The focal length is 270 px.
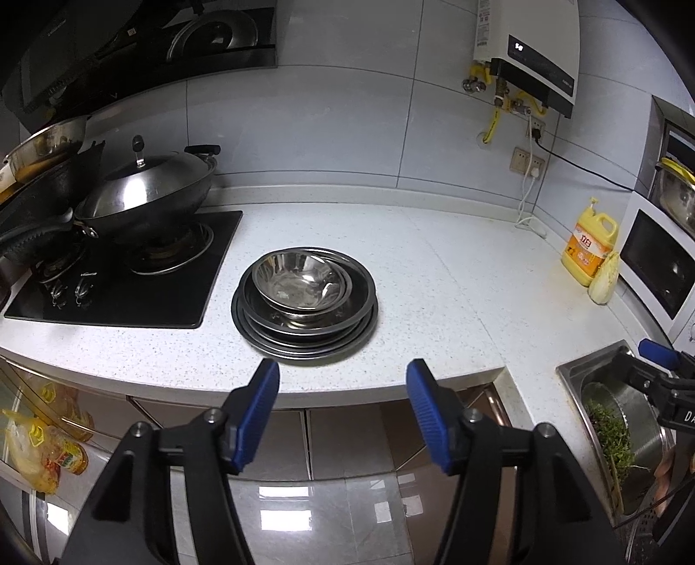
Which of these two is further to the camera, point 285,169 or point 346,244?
point 285,169

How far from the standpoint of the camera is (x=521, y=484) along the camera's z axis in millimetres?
51

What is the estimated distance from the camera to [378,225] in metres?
0.630

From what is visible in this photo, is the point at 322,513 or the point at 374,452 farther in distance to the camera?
the point at 322,513

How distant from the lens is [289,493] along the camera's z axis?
0.773 m

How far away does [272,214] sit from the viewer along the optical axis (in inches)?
24.61

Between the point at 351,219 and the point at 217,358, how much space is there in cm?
45.9

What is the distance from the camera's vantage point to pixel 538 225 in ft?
2.561

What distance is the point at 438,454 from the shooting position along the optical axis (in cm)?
6.7

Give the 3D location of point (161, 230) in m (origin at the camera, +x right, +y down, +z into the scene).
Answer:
(-0.309, -0.105, 0.370)

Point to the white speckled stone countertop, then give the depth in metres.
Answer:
(435, 277), 0.485 metres

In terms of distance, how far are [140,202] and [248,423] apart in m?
0.409

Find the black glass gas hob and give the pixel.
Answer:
[130,287]

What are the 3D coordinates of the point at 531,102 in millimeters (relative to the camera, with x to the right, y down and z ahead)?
(574, -581, 507)

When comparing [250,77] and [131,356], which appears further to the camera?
[250,77]

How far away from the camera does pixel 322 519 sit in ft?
2.321

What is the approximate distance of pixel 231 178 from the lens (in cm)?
63.6

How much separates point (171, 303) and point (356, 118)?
0.595 metres

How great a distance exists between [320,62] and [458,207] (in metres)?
0.590

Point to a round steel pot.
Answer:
(626, 417)

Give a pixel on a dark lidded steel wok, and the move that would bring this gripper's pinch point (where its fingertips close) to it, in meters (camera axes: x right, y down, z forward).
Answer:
(144, 204), offset (-0.299, -0.167, 0.173)
